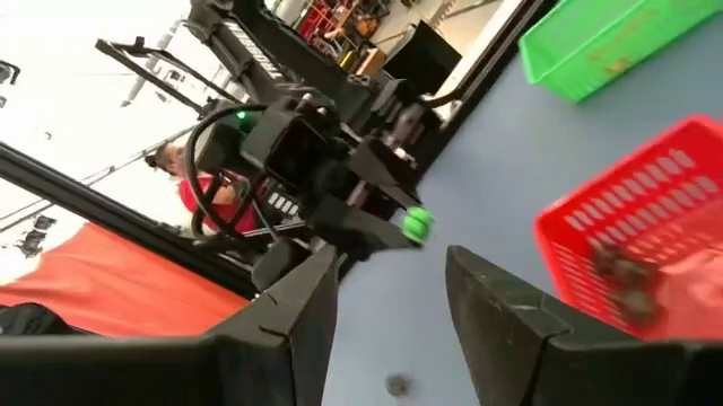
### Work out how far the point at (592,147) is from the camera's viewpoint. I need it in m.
In camera coordinates, the point at (592,147) has a depth of 0.335 meters.

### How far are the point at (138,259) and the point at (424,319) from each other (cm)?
The point at (424,319) lies at a distance from the point at (138,259) of about 317.2 centimeters.

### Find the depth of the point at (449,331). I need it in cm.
The estimated depth of the point at (449,331) from the camera is 36.2 centimeters.

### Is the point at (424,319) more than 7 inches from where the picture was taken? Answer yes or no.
yes

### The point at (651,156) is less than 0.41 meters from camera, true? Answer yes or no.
yes

